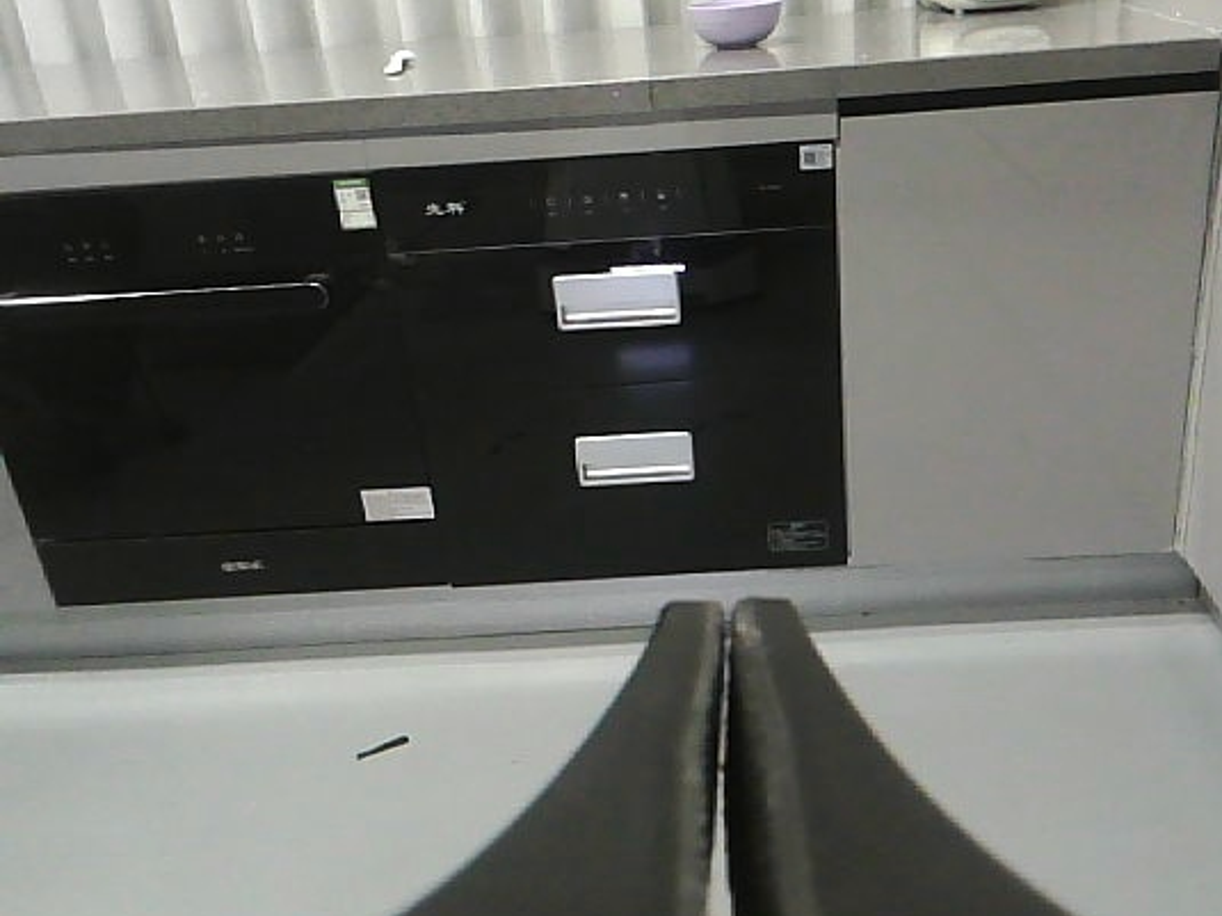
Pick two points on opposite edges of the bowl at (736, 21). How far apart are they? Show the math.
True size ~ 11.7 cm
Endpoints: (690, 21), (777, 21)
Apparent size = 777 - 690 = 87 px
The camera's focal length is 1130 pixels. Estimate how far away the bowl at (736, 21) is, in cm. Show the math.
Distance = focal length * true size / apparent size = 1130 * 11.7 / 87 = 152.0 cm
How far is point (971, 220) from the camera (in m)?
1.43
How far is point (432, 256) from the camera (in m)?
1.47
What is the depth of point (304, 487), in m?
1.61
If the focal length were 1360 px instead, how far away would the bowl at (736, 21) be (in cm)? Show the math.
Distance = focal length * true size / apparent size = 1360 * 11.7 / 87 = 182.9 cm
